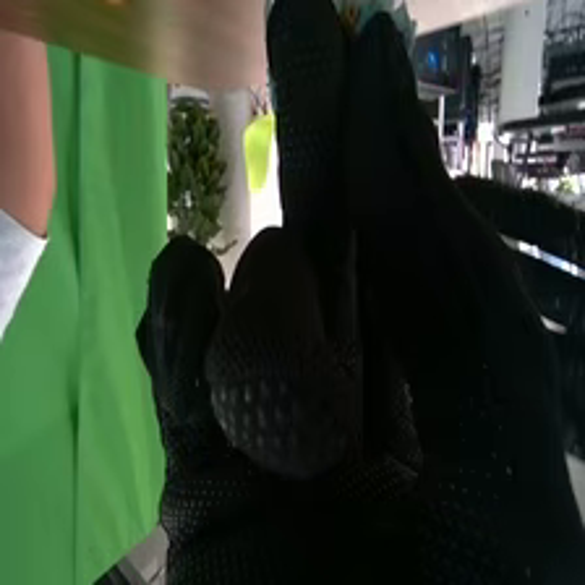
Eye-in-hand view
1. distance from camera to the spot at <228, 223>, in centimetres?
170.8 centimetres
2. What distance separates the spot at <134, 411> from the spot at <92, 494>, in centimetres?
17.7 centimetres
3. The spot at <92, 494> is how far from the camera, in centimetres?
92.0 centimetres
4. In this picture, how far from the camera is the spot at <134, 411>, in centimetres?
99.1 centimetres
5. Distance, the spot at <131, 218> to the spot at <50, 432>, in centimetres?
41.5 centimetres
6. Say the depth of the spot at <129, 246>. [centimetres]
93.4 centimetres
